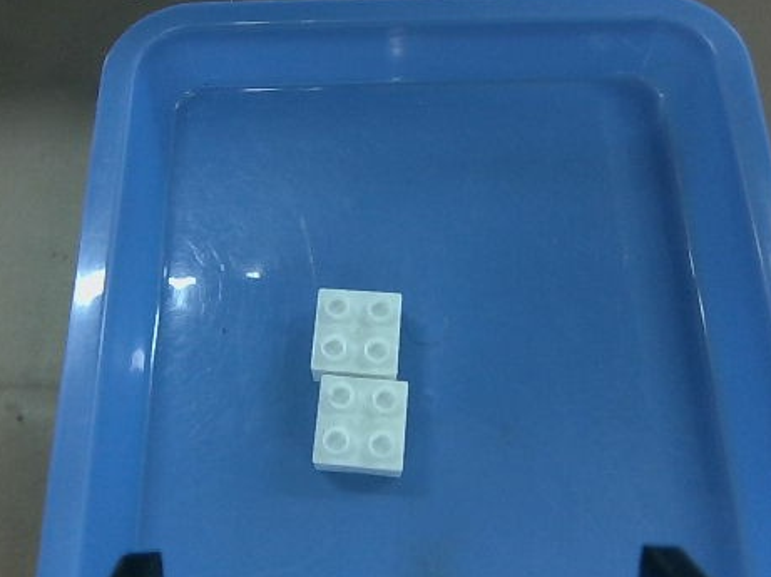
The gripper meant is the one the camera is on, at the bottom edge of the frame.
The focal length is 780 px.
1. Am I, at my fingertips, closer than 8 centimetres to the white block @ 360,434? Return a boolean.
false
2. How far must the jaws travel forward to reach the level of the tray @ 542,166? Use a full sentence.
The along-axis distance from the fingertips to the tray @ 542,166 works out to 182 millimetres.
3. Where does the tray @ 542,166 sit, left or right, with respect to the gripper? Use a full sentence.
Horizontally, the tray @ 542,166 is offset from the gripper to the right.
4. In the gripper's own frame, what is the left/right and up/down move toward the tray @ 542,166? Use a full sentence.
To line the gripper up with the tray @ 542,166 in its own frame, it should move 74 millimetres right and 90 millimetres up.
